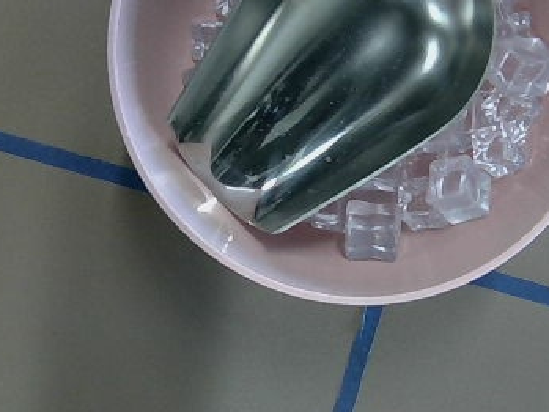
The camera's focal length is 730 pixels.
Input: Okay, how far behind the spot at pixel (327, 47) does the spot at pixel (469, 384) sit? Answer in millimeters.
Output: Around 91 millimeters deeper.
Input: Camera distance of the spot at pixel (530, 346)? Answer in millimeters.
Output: I'd estimate 383 millimeters.
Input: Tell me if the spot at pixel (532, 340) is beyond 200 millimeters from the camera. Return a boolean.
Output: True
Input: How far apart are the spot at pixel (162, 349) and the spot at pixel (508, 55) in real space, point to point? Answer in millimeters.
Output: Looks like 230 millimeters.
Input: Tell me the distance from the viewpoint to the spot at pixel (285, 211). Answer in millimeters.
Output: 320 millimeters.
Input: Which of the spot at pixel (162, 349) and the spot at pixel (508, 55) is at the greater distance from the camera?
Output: The spot at pixel (162, 349) lies farther out.
